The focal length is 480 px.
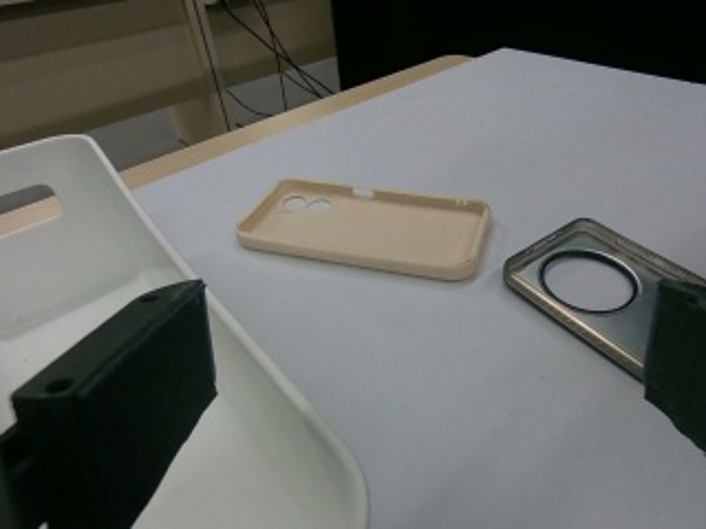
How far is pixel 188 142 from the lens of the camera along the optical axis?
2.122 metres

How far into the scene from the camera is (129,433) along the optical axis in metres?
0.071

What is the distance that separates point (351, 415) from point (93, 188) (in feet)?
0.633

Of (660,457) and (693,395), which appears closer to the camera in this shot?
(693,395)

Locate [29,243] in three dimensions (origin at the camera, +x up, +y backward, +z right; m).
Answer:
(0.012, -0.284, -0.182)

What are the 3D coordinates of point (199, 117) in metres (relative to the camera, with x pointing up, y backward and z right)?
(0.556, -1.859, -0.575)

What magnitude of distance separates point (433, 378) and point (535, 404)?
0.049 meters

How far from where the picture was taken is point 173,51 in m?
1.554

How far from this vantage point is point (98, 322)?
0.958ft

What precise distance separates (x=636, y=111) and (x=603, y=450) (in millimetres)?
382

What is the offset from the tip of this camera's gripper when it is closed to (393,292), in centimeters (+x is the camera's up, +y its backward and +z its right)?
(-0.9, -17.3, 0.7)

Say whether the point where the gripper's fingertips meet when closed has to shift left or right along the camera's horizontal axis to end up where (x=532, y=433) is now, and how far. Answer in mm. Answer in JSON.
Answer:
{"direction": "right", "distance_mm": 61}

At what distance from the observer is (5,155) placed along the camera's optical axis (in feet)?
0.844

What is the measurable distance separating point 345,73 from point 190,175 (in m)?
1.263

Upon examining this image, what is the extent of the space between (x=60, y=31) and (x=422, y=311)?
153.9 cm

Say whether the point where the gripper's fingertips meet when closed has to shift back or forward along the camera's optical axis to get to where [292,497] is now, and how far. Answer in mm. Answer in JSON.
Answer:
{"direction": "forward", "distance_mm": 81}

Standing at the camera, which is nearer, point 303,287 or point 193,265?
point 303,287

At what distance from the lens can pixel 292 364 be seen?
25.0cm

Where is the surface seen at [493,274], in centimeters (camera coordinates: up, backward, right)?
(-0.6, -28.9, 8.7)

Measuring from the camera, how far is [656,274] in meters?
0.272

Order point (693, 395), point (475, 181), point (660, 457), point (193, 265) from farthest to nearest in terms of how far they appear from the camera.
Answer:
point (475, 181) > point (193, 265) > point (660, 457) > point (693, 395)

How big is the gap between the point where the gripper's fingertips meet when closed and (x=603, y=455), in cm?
13.8

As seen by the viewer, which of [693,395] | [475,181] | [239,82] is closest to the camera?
[693,395]

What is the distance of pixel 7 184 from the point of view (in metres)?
0.264

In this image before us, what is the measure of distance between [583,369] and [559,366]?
0.46 inches

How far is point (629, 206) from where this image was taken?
0.330 metres

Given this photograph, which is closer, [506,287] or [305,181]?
[506,287]
